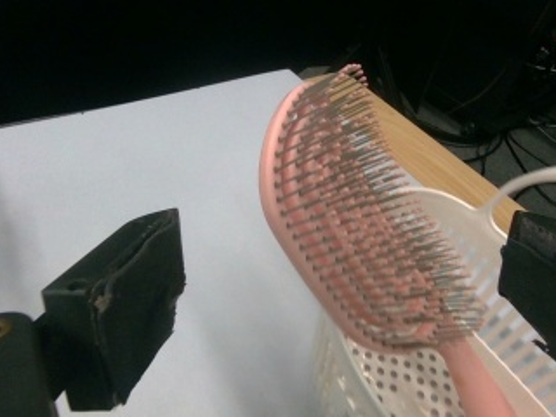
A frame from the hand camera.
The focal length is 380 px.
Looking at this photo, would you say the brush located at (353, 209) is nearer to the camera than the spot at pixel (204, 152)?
yes
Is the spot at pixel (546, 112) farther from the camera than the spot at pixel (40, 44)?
yes
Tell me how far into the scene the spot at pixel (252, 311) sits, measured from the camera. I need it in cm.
25.7 cm
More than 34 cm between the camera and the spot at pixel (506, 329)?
no
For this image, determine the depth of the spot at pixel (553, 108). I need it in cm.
175.1 cm
